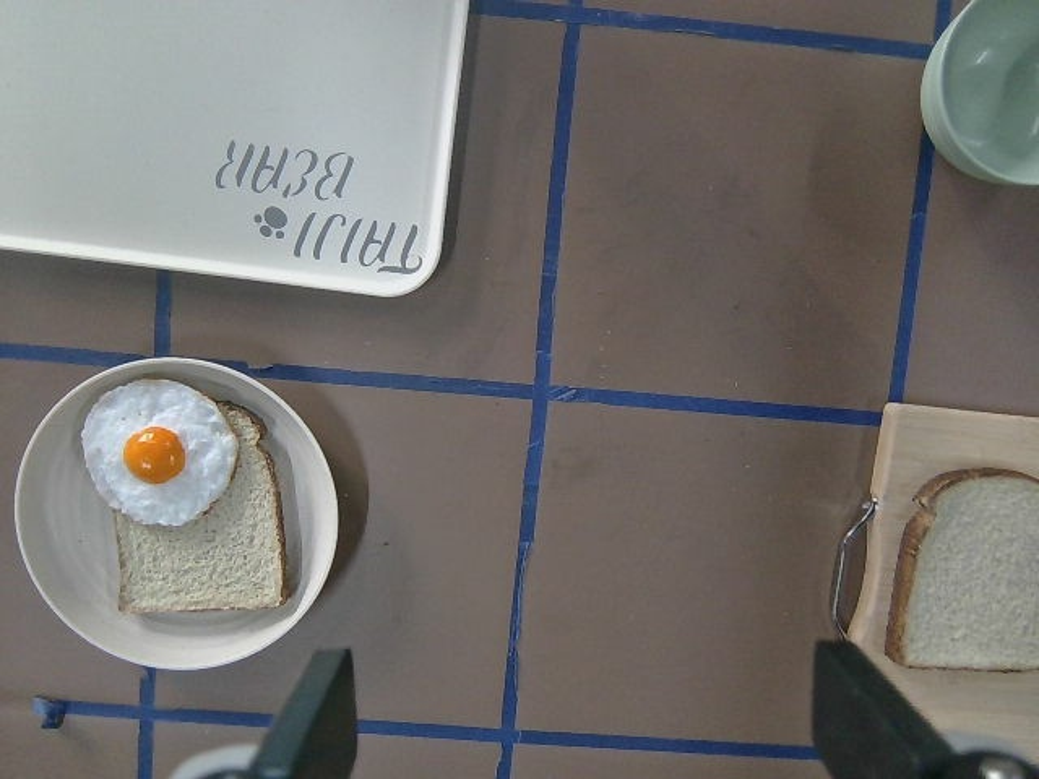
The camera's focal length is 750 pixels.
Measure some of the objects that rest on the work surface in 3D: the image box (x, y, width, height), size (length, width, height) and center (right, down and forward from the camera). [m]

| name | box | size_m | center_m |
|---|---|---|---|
| white plate | [15, 359, 323, 311] | [0.196, 0.195, 0.024] | [-0.215, 0.079, 0.484] |

